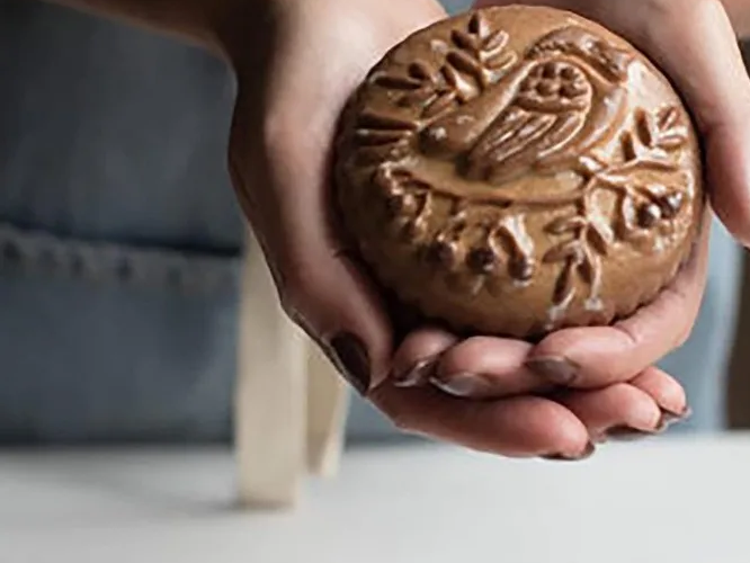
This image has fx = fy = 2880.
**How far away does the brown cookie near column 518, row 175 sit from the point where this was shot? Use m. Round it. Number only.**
0.73

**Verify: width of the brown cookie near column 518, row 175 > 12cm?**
No.

